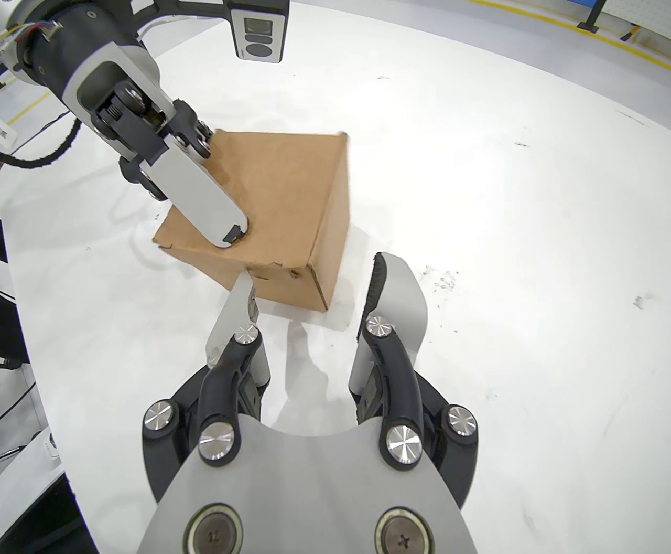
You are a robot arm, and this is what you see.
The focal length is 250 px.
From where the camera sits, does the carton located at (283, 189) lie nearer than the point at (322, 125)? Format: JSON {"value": true}
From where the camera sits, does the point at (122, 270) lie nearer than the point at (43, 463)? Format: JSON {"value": true}
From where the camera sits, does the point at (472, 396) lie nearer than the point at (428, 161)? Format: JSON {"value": true}
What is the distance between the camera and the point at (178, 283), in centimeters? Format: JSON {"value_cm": 21.0}
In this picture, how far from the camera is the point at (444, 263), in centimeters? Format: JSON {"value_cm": 18.8}
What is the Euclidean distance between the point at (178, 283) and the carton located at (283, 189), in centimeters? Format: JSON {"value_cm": 13.2}
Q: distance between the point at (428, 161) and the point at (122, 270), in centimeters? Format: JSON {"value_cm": 28.9}
